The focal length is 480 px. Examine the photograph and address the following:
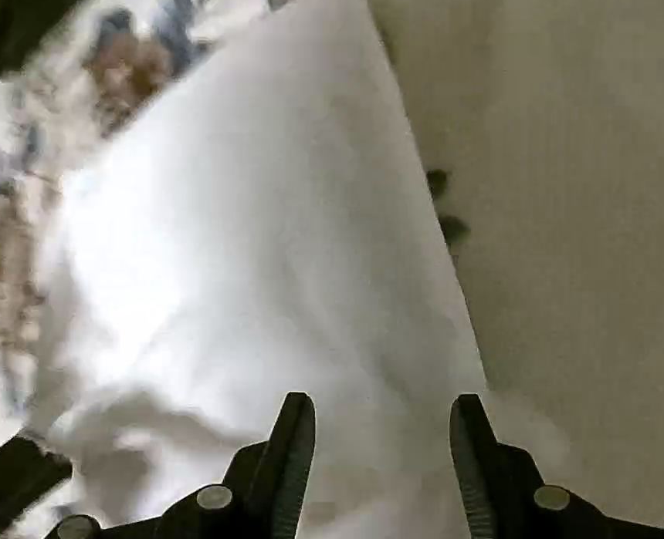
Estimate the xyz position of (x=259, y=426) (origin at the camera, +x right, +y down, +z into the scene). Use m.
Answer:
(-0.032, 0.067, 0.198)

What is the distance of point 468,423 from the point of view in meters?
0.100

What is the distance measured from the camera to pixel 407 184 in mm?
175

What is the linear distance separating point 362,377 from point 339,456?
1.34 inches

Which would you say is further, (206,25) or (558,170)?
(206,25)

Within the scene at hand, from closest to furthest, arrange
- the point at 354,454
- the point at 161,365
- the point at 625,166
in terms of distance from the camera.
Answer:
the point at 625,166
the point at 354,454
the point at 161,365

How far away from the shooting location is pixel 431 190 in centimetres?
17.5

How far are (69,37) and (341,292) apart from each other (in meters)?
0.345

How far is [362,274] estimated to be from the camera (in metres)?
0.179

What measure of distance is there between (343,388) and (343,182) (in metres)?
0.080

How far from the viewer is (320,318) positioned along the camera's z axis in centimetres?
18.7

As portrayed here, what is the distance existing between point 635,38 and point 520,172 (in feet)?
0.231

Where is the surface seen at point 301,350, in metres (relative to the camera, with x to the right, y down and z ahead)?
(-0.013, 0.033, 0.190)

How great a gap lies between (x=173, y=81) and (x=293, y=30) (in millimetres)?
88

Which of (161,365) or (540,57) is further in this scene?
(161,365)

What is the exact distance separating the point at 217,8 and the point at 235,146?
10.1 cm

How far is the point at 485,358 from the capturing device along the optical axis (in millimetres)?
163

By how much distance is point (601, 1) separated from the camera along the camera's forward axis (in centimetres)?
13.8

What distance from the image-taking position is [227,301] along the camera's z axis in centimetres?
21.1

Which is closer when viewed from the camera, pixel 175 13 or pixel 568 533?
pixel 568 533

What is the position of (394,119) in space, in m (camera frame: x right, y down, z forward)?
(0.023, -0.059, 0.179)

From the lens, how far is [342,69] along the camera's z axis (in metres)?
0.188

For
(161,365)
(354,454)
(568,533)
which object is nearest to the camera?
(568,533)
